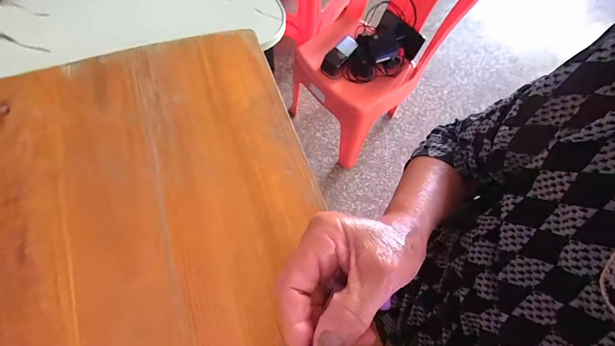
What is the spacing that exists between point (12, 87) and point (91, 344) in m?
0.280

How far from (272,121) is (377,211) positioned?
818mm

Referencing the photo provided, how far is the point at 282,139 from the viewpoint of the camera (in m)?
0.316

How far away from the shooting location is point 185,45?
1.151 feet

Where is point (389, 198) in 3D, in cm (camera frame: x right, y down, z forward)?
(30.6, 9.5, 109.1)

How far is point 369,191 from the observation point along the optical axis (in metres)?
1.089

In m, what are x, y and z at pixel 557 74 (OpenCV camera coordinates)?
(0.169, -0.066, 0.197)

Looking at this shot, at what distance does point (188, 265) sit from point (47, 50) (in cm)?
38.3

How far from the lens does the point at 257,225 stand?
269mm

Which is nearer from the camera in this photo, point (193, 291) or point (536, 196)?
point (536, 196)

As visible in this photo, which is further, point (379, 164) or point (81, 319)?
point (379, 164)

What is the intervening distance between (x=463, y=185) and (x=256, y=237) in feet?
0.674

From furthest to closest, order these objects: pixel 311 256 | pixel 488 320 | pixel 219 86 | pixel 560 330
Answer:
pixel 219 86 → pixel 488 320 → pixel 560 330 → pixel 311 256

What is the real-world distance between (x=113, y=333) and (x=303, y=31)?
121.4 centimetres

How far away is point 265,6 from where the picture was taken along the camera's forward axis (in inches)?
17.42

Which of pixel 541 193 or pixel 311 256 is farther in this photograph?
pixel 541 193

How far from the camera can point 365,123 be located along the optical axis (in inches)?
35.47

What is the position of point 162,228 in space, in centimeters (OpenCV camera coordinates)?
(-13.1, 5.0, 26.3)

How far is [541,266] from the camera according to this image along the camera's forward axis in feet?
0.685

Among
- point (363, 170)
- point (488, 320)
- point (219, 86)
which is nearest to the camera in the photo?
point (488, 320)

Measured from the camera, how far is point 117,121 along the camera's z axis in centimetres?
30.8

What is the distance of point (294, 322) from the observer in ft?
0.530

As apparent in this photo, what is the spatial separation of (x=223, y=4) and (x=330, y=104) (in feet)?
1.561
